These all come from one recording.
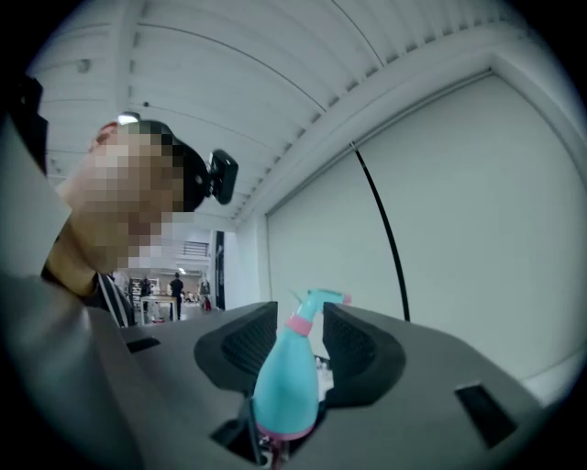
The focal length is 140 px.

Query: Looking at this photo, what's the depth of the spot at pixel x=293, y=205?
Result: 1.93 meters
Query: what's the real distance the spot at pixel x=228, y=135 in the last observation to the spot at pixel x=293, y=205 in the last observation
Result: 1.19 meters
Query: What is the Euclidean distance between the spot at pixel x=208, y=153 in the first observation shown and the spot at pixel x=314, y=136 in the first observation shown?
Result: 1.30 meters
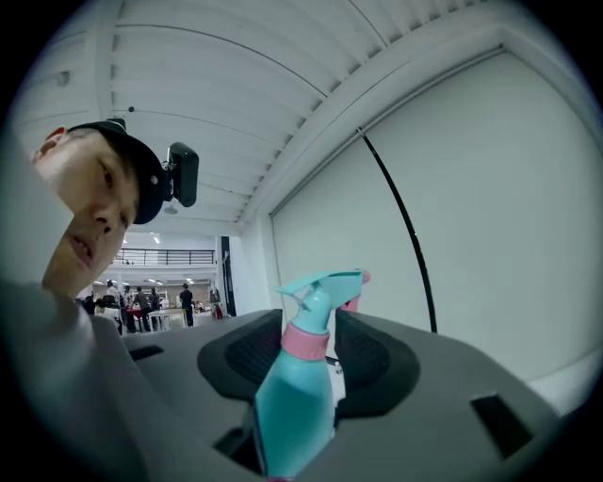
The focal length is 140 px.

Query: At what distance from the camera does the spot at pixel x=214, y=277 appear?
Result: 6.26 meters
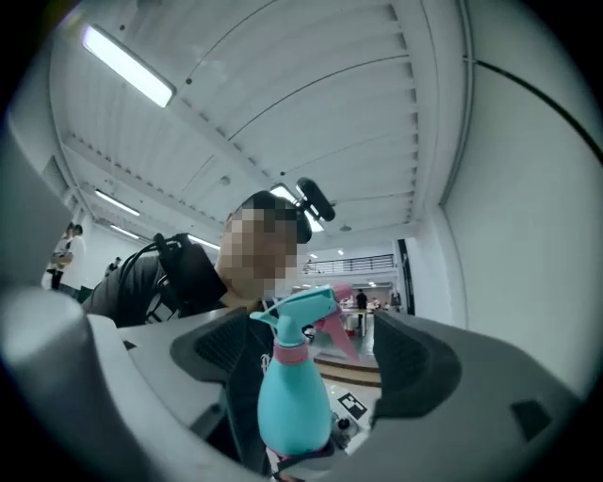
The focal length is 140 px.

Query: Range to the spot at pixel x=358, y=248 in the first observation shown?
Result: 1.13 meters
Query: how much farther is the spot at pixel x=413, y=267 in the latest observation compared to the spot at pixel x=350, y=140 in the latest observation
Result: 1.97 meters
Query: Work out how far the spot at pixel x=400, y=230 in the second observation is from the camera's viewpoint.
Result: 0.88 meters
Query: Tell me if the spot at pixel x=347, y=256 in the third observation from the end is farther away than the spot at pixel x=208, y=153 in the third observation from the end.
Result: nope
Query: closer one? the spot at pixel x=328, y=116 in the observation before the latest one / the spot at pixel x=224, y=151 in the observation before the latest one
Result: the spot at pixel x=328, y=116 in the observation before the latest one
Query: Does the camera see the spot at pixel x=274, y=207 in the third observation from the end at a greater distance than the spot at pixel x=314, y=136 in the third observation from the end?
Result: yep
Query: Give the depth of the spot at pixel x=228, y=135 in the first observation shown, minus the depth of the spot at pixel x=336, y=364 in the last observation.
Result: -1.00 meters
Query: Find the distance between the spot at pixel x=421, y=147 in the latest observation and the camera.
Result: 1.13 meters
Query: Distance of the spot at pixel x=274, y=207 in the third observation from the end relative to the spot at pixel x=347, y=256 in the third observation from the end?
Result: 1.53 meters
